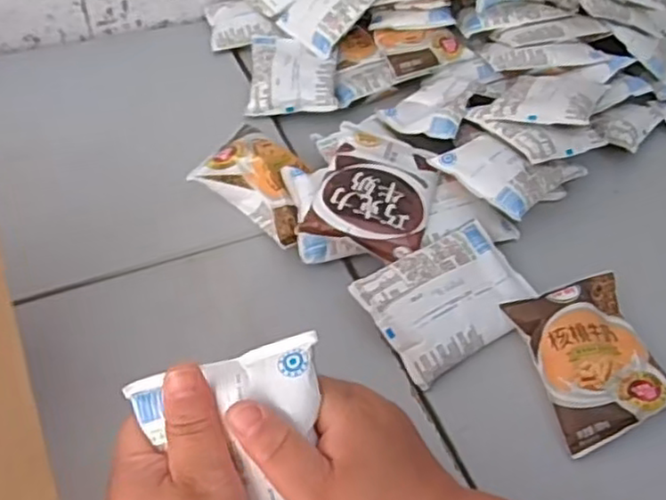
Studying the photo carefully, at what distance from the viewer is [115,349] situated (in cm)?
50.9

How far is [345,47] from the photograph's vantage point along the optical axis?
768 millimetres

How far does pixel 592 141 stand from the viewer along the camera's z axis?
1.971ft

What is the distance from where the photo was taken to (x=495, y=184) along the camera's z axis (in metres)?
0.567

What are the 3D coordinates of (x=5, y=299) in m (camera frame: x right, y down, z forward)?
(-0.185, 0.028, 0.435)

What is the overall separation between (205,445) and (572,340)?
26.7 cm

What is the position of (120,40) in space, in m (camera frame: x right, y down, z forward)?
(-0.247, -0.253, 0.862)

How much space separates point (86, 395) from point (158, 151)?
289 millimetres

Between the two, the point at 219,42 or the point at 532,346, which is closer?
the point at 532,346

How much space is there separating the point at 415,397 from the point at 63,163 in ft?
1.314

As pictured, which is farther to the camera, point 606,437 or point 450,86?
point 450,86

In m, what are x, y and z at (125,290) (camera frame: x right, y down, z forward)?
(-0.151, 0.030, 0.548)

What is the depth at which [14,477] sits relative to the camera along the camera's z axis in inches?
14.18

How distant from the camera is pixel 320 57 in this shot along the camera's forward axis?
2.426ft

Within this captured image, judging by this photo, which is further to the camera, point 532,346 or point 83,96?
point 83,96

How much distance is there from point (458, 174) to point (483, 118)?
84 millimetres

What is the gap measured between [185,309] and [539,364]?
272 millimetres

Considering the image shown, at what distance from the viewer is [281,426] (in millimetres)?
348

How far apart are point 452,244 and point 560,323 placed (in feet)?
0.364

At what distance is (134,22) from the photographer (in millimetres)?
865

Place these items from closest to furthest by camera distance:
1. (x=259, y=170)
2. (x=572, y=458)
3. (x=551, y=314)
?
(x=572, y=458) < (x=551, y=314) < (x=259, y=170)

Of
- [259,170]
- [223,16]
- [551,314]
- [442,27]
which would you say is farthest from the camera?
[223,16]

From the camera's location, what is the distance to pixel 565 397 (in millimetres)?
460
